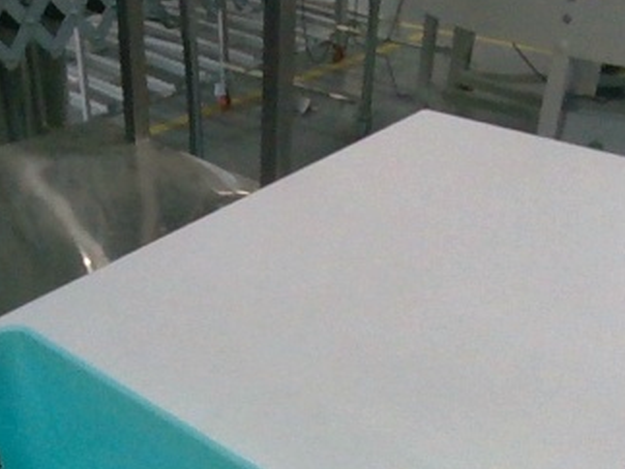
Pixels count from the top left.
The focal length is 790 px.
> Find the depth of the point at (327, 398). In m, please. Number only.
0.494
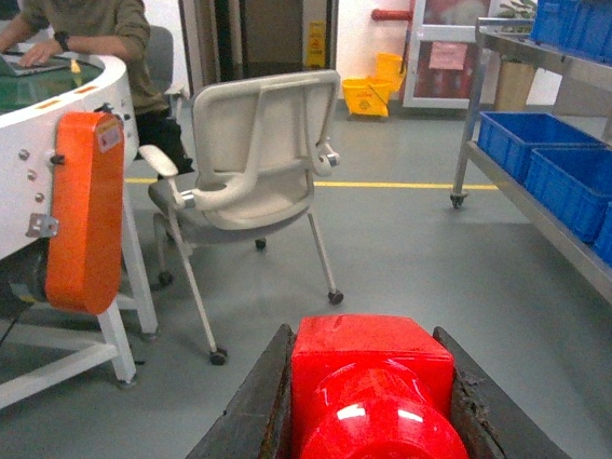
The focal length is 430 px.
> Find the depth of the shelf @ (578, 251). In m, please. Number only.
1.309
